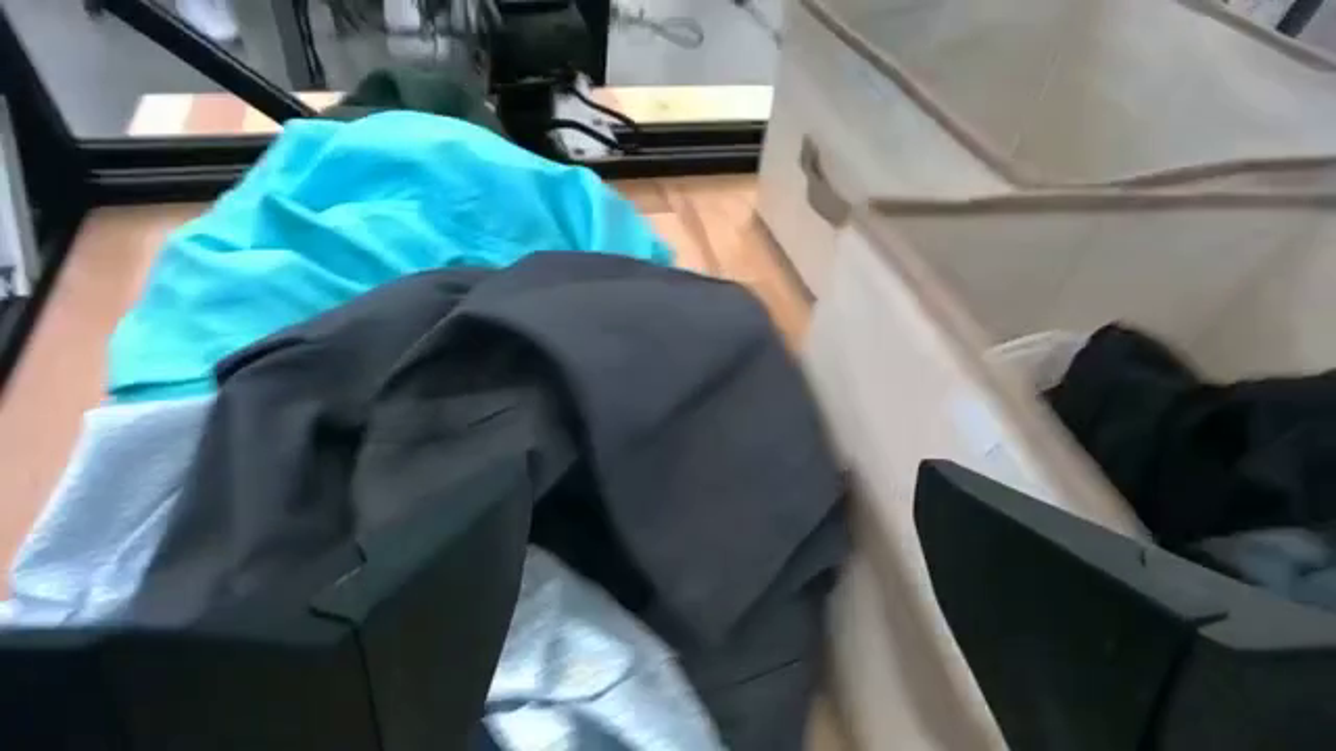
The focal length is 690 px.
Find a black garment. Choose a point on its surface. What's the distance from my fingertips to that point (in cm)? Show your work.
Where the fingertips would meet: at (737, 494), depth ≈ 10.9 cm
Black garment: at (591, 361), depth ≈ 26.2 cm
Ahead = object depth - fingertip depth = 26.2 - 10.9 = 15.3 cm
Right of the fingertips ≈ -4.1 cm
Down from the fingertips ≈ -2.5 cm
Total distance = √(ahead² + right² + down²) = √(15.3² + (-4.1)² + (-2.5)²) = 16.0 cm
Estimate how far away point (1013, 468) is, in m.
0.208
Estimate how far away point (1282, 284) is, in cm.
38.8
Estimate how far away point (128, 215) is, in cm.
53.5
